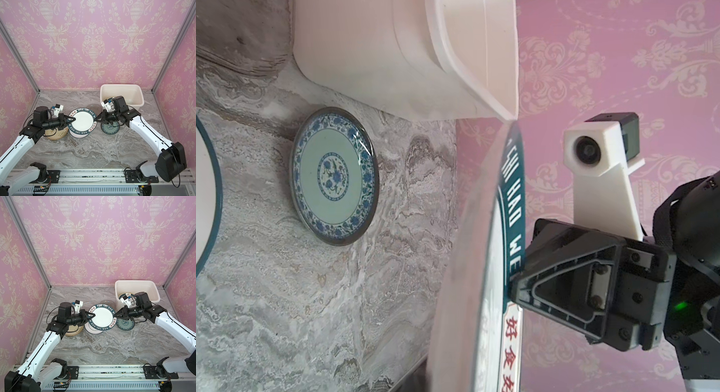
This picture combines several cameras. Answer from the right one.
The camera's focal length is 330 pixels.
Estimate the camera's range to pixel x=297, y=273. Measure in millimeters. The camera is 344 millimeters from pixel x=297, y=273.
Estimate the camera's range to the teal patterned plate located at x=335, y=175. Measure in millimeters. The camera is 398 millimeters from the teal patterned plate located at x=335, y=175.
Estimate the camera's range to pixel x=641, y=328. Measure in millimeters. The camera is 229 millimeters from pixel x=641, y=328.
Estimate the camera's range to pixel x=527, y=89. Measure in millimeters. The camera is 805 millimeters from pixel x=527, y=89.
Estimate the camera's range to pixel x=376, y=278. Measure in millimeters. The camera is 476 millimeters from pixel x=376, y=278.
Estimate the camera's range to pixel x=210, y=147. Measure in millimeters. The camera is 246 millimeters from pixel x=210, y=147.
